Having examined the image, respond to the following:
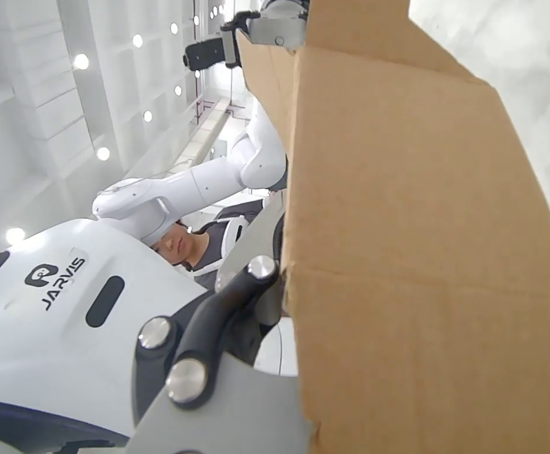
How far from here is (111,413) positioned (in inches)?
14.05

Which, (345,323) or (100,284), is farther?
(100,284)

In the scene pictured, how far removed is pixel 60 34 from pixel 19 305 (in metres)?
5.562

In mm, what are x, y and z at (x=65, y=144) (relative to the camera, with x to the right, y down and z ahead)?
(-3315, -1296, 4419)

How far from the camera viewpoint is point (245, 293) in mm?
81

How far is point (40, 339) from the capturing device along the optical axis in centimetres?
32.3

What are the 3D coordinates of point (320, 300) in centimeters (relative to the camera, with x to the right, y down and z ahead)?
(1.0, 1.7, 6.7)

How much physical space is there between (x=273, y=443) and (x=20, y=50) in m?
5.454

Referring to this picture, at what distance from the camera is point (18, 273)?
0.361 m

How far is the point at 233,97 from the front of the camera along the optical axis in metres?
6.648

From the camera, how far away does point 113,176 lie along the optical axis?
17.655 ft

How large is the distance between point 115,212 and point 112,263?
0.593 ft

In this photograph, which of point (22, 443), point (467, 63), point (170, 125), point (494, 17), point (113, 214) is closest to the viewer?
point (494, 17)

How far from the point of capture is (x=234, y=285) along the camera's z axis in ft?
0.272

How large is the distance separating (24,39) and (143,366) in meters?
5.474

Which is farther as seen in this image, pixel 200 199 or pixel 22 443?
pixel 200 199

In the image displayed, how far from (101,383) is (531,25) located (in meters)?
0.563

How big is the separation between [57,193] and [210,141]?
10.441 ft

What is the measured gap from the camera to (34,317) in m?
0.330

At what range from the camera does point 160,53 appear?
567.6 centimetres

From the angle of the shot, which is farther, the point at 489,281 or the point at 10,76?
the point at 10,76

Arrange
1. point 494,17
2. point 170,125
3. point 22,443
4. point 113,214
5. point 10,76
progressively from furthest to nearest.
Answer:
point 170,125 > point 10,76 > point 113,214 > point 22,443 > point 494,17

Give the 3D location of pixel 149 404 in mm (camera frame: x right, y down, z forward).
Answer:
(-27, 38, 66)
